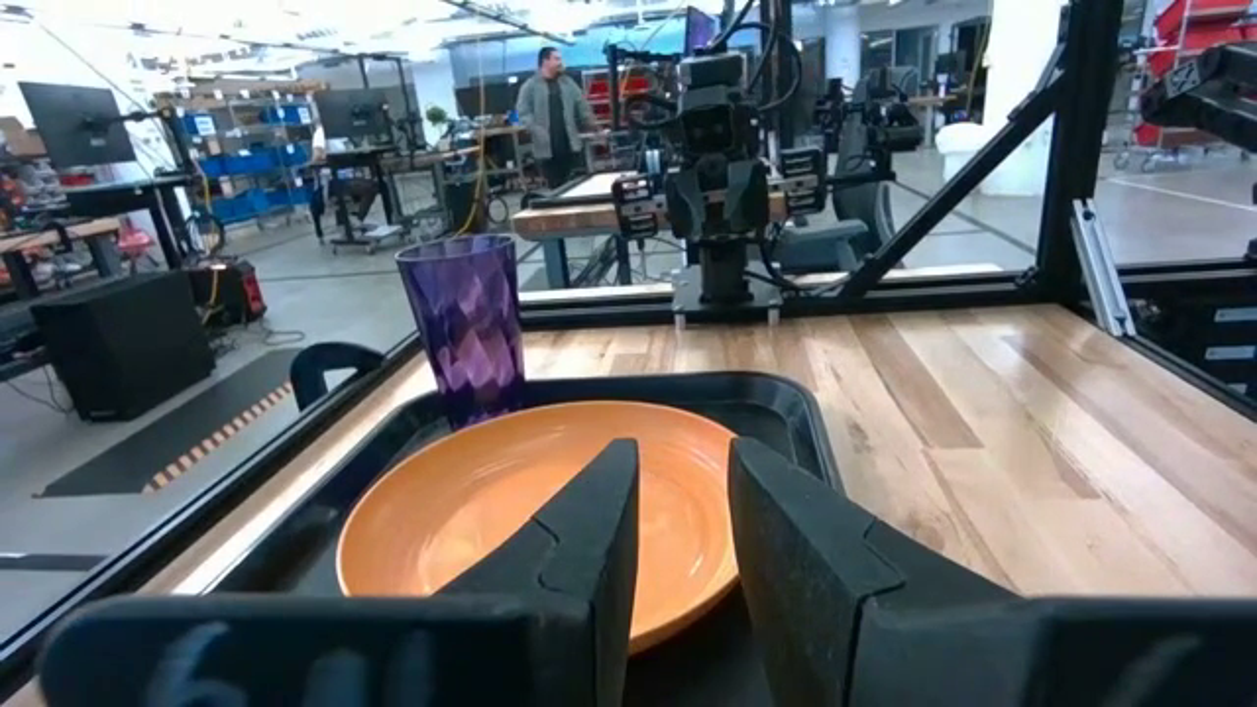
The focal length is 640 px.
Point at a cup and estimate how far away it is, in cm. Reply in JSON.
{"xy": [460, 275], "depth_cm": 47.2}
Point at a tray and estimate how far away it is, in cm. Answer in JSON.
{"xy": [696, 670], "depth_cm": 28.8}
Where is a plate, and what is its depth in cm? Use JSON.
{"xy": [442, 509], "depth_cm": 42.3}
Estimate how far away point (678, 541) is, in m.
0.376
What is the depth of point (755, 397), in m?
0.539
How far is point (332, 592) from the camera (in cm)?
36.6
